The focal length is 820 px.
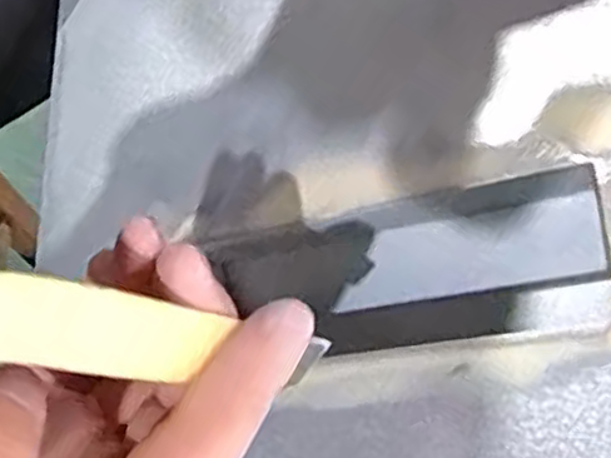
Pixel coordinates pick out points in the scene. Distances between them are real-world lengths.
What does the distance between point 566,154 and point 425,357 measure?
78mm

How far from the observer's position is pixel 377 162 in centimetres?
29.4

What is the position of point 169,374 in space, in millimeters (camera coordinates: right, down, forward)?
(-35, 37, 208)

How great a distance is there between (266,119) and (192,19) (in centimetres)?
6.6

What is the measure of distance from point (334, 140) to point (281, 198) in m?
0.029

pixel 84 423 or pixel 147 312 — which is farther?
pixel 84 423

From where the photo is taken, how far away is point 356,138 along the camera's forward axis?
303 millimetres

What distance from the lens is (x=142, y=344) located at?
0.202 meters

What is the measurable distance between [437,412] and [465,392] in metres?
0.011

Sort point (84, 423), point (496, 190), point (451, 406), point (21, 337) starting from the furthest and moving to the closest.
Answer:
point (496, 190)
point (451, 406)
point (84, 423)
point (21, 337)

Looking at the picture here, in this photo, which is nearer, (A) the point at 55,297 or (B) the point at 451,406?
(A) the point at 55,297

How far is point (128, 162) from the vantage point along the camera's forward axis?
34.7 centimetres

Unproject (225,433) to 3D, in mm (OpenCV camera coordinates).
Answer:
(-19, 49, 196)

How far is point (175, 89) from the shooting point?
13.72 inches

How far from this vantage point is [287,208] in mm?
304

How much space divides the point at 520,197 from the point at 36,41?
285 millimetres

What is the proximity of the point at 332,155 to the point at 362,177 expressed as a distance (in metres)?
0.016

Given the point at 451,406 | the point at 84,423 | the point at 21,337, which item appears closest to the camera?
the point at 21,337

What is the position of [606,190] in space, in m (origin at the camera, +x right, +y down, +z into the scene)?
(0.091, -0.012, 0.252)

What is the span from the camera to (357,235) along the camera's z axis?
12.24 inches

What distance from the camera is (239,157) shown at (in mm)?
323

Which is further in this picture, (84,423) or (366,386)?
(366,386)

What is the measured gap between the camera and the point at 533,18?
282 mm
